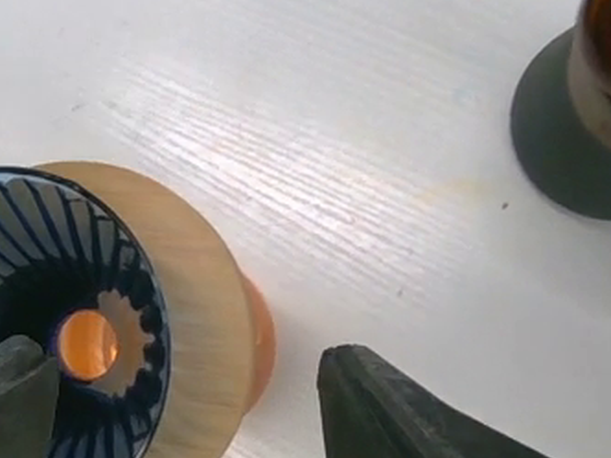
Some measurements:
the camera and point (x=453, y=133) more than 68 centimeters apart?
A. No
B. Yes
A
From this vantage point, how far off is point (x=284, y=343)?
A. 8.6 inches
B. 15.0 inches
B
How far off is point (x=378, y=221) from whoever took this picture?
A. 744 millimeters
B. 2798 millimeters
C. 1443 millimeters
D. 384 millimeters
D
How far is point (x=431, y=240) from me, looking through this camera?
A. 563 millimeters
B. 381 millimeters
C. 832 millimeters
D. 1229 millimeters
B
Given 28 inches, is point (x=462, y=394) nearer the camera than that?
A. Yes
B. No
A
